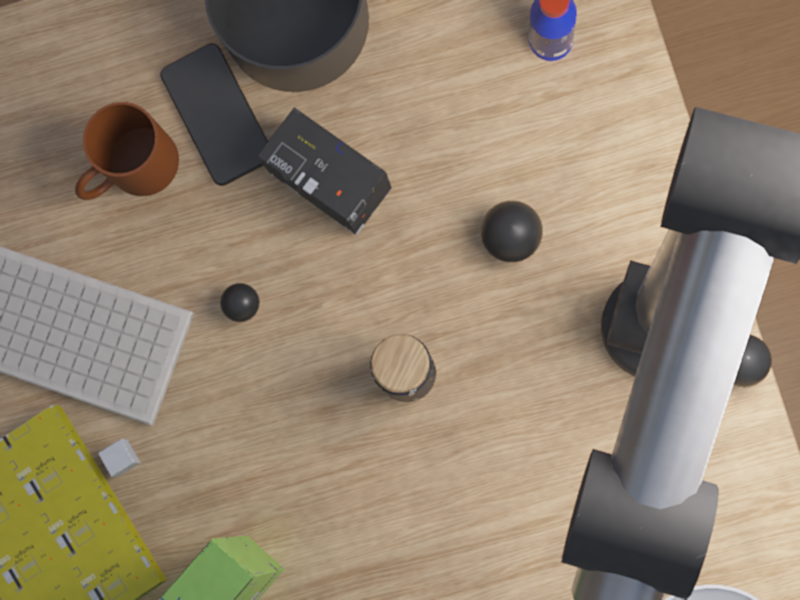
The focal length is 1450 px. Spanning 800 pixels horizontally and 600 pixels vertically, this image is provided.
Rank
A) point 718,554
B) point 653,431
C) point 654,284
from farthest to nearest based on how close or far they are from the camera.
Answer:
point 718,554
point 654,284
point 653,431

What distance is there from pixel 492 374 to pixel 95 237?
18.34 inches

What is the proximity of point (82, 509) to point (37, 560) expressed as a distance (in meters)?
0.071

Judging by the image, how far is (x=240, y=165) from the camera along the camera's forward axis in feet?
5.269

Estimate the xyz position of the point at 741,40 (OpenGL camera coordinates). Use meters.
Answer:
(0.556, 0.423, -2.367)

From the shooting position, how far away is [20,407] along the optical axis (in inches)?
62.73

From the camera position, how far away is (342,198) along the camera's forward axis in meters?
1.519

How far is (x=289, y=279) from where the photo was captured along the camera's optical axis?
159.2 cm

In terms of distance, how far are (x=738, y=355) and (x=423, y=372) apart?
0.471 metres

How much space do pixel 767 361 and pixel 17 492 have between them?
801 mm

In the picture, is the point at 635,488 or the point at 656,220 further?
the point at 656,220

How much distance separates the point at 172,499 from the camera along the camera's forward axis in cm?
156.6

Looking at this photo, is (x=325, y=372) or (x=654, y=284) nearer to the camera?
(x=654, y=284)

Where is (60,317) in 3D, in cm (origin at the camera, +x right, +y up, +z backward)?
(-37.1, -1.9, -158.7)

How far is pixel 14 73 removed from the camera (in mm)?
1650

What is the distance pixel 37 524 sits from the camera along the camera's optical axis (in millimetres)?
1543

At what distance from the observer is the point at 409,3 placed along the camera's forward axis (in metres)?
1.627
